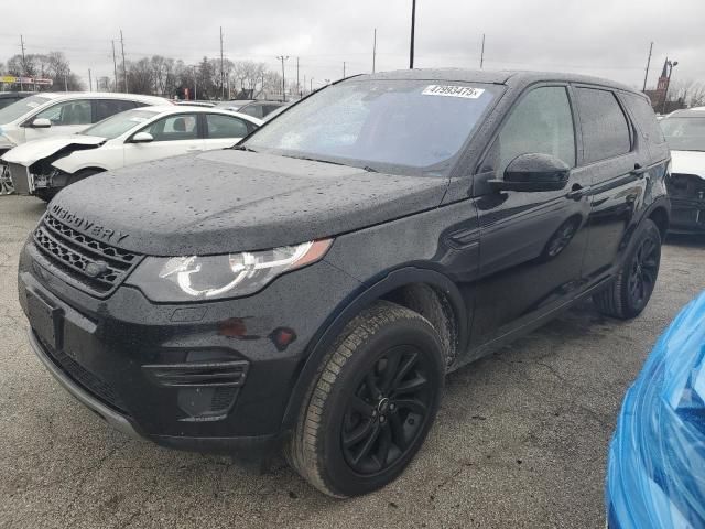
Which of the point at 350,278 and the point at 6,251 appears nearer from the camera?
the point at 350,278

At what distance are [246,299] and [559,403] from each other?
2.07 meters

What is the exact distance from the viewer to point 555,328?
430 cm

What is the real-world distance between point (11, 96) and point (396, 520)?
13.7 m

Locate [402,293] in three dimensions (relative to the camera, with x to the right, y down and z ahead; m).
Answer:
(0.22, 0.13, 2.50)

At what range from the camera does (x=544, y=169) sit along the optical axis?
2.55 m

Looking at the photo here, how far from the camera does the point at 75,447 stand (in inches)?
101

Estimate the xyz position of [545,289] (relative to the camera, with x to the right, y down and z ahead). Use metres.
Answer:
(1.05, 0.13, 3.13)

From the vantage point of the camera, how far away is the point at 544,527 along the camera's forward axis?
220 centimetres

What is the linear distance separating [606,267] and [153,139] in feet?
19.9

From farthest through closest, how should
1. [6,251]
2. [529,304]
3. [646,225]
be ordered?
[6,251]
[646,225]
[529,304]

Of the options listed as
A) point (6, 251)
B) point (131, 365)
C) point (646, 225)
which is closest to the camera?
point (131, 365)

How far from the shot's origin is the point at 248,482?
242 centimetres

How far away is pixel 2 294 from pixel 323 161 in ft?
10.4

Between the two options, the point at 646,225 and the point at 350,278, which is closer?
the point at 350,278

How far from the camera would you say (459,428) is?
9.36ft

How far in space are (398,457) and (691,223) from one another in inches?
241

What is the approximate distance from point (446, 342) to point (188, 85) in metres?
83.3

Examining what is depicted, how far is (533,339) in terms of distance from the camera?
4051mm

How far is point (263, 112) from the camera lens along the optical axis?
1574cm

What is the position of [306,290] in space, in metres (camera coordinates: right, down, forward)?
(-0.15, 0.09, 1.93)

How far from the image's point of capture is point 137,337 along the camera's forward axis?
184 centimetres

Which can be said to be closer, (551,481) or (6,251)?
(551,481)
